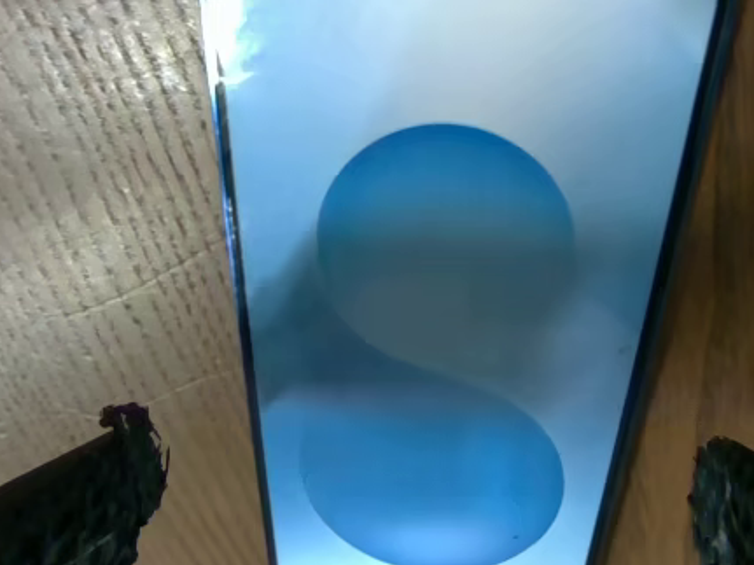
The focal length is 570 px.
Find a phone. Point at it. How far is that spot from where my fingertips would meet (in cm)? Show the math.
Where the fingertips would meet: at (419, 467), depth ≈ 9.5 cm
Phone: at (466, 91), depth ≈ 8.6 cm
Forward = object depth - fingertip depth = 8.6 - 9.5 = -0.9 cm
Right of the fingertips ≈ 0.7 cm
Down from the fingertips ≈ -6.0 cm
Straight-line distance = √(forward² + right² + down²) = √((-0.9)² + 0.7² + (-6.0)²) = 6.1 cm
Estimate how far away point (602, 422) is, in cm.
11.0
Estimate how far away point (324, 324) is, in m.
0.10
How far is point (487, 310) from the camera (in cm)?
10.2
